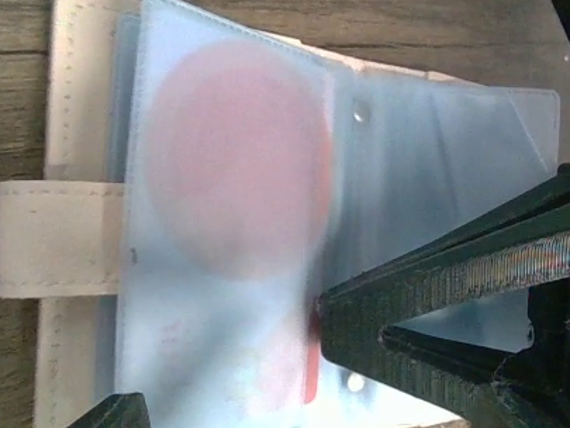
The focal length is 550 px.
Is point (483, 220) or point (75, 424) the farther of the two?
point (483, 220)

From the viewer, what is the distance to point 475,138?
0.165 metres

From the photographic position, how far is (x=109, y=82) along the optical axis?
123mm

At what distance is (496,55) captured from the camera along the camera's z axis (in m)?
0.189

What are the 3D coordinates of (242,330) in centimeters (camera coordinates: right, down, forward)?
(-1.0, 2.6, 12.6)

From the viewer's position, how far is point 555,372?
136mm

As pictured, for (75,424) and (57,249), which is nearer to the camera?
(75,424)

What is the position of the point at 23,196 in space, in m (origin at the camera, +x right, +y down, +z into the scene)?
(-0.049, -0.003, 0.106)

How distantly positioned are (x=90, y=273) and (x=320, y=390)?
6.5 centimetres

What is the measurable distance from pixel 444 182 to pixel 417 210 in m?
0.013

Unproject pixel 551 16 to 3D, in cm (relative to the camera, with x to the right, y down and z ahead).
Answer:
(10.2, -7.5, 20.6)

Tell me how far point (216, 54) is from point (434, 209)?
0.078 metres

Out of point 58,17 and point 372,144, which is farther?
point 372,144

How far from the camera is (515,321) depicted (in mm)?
156

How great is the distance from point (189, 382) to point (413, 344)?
0.177 feet

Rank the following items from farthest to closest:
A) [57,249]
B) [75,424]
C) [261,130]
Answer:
[261,130], [57,249], [75,424]

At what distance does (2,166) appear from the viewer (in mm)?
112

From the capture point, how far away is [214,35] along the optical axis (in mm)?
122

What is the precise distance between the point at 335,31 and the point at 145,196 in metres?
0.076

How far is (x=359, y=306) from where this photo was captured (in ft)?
0.419

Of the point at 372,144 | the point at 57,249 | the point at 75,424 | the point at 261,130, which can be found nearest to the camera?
the point at 75,424

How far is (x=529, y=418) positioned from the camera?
75mm

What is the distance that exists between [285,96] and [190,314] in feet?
0.184
